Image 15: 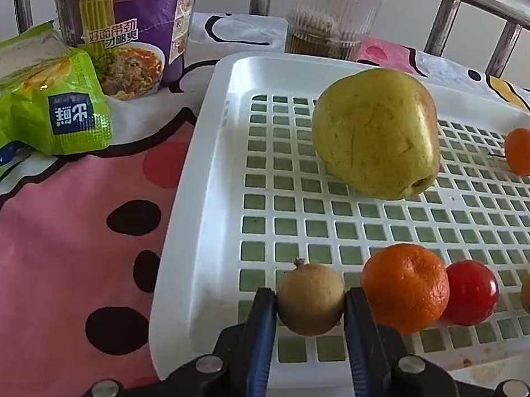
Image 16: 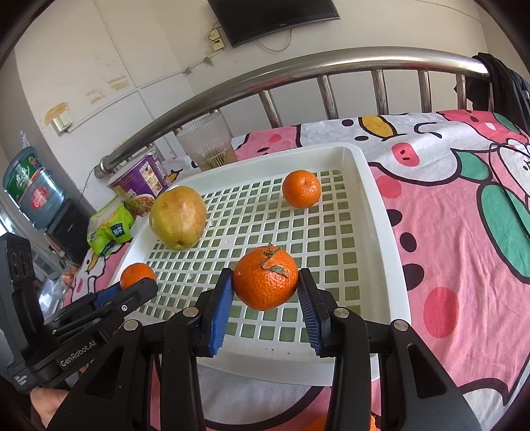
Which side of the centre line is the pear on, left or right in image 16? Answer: Left.
